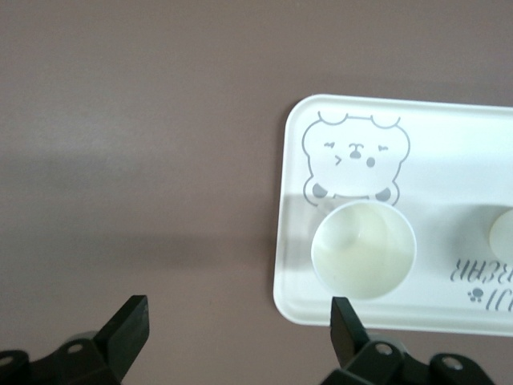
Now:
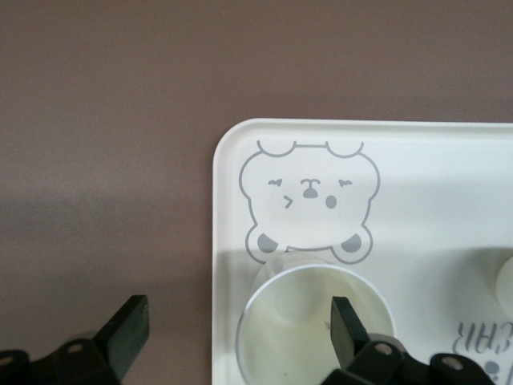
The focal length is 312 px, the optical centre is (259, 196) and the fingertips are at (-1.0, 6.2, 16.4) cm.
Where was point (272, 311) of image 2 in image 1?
[320, 241]
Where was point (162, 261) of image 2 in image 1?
[240, 200]
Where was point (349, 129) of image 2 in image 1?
[391, 106]
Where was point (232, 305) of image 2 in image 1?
[290, 235]
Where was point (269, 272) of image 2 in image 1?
[324, 211]
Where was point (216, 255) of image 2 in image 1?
[282, 197]
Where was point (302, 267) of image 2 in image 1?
[351, 206]
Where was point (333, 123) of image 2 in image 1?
[379, 101]
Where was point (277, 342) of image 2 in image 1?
[324, 262]
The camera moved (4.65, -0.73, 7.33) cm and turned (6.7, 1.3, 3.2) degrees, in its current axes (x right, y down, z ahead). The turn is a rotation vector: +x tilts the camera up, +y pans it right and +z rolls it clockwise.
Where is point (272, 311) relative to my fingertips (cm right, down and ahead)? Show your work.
Same point in image 1: (320, 241)
Lens distortion: small
Corrected for the turn = (320, 241) rotated by (-6.7, -1.3, -3.2) degrees = (318, 275)
Parallax in x = 318 - 272 = 46 px
Pixels from centre = 318 - 259 = 59 px
Depth = (focal length * move right - pixels from centre * move ahead) / parallax = (312 * 4.65 - 59 * 7.33) / 46 = (1450.8 - 432.47) / 46 = 1018.33 / 46 = 22.1 cm
Right of the camera = (x - centre x) * depth / focal length = (272 - 259) * 22.1 / 312 = 0.9 cm
Down from the camera = (y - centre y) * depth / focal length = (311 - 196) * 22.1 / 312 = 8.1 cm
From the fingertips = (right, down, depth) - fingertips = (0.9, 8.1, 22.1) - (-1.0, 6.2, 16.4) = (1.9, 1.9, 5.7) cm
Between the fingers? no
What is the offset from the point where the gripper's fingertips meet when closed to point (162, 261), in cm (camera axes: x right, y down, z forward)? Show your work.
Same point in image 1: (240, 200)
Lens distortion: small
Corrected for the turn = (240, 200) rotated by (-6.7, -1.3, -3.2) degrees = (234, 238)
Parallax in x = 234 - 162 = 72 px
Pixels from centre = 234 - 259 = -25 px
Depth = (focal length * move right - pixels from centre * move ahead) / parallax = (312 * 4.65 - (-25) * 7.33) / 72 = (1450.8 - (-183.25)) / 72 = 1634.05 / 72 = 22.7 cm
Right of the camera = (x - centre x) * depth / focal length = (162 - 259) * 22.7 / 312 = -7.1 cm
Down from the camera = (y - centre y) * depth / focal length = (261 - 196) * 22.7 / 312 = 4.7 cm
From the fingertips = (right, down, depth) - fingertips = (-7.1, 4.7, 22.7) - (-1.0, 6.2, 16.4) = (-6.1, -1.5, 6.3) cm
Between the fingers? no
